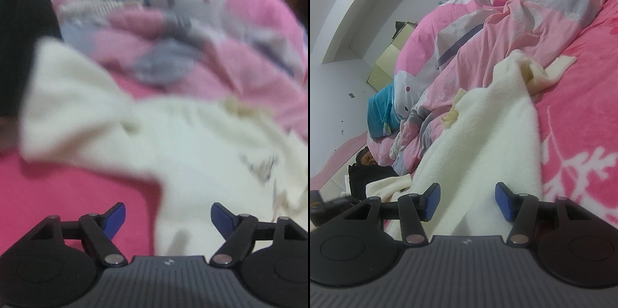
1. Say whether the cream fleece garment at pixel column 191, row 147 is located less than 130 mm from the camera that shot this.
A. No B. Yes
A.
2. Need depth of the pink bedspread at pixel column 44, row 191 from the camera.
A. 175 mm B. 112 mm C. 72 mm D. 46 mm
A.
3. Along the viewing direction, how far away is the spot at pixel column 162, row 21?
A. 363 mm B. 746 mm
A.
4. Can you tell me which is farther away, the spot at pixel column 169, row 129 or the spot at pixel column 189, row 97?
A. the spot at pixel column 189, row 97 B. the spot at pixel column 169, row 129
A.
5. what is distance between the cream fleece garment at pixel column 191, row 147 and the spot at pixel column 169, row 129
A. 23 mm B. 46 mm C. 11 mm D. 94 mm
B.
